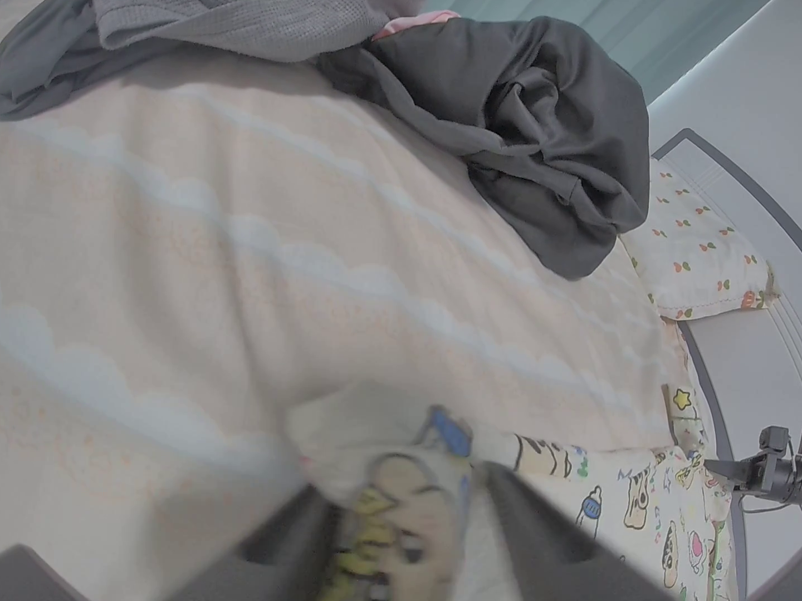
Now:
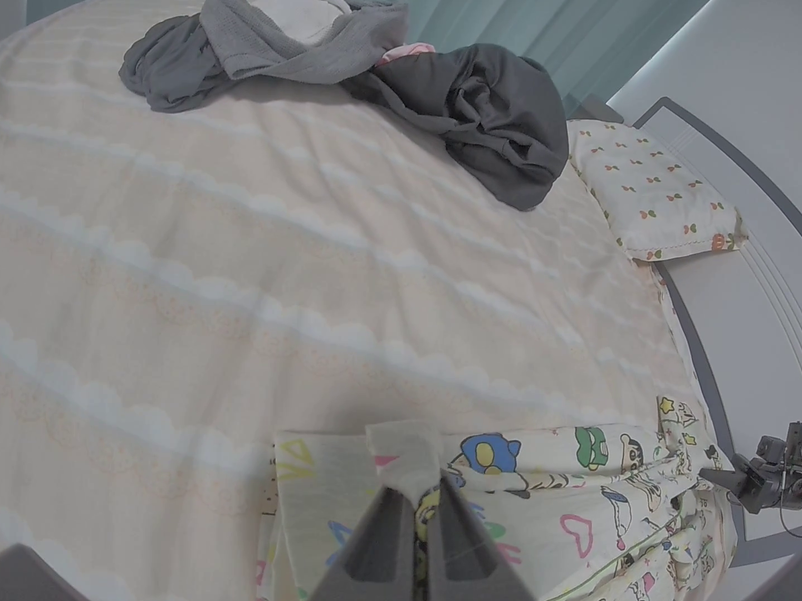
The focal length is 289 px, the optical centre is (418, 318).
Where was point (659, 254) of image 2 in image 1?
[689, 313]
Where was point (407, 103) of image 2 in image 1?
[420, 101]
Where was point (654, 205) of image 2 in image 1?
[687, 256]
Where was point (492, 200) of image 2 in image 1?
[538, 268]
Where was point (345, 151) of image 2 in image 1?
[293, 182]
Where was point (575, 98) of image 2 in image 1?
hidden
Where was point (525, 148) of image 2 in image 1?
[607, 197]
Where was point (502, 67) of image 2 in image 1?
[582, 59]
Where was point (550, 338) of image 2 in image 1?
[625, 532]
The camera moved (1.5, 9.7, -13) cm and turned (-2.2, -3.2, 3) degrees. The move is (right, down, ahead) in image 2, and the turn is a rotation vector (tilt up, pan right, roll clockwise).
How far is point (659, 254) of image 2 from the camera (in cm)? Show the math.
Same point in image 1: (689, 313)
Lens distortion: too large to triangulate
Estimated depth ≈ 57.4 cm
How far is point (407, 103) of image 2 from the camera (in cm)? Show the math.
Same point in image 1: (420, 101)
Lens distortion: too large to triangulate
Estimated depth ≈ 31.0 cm
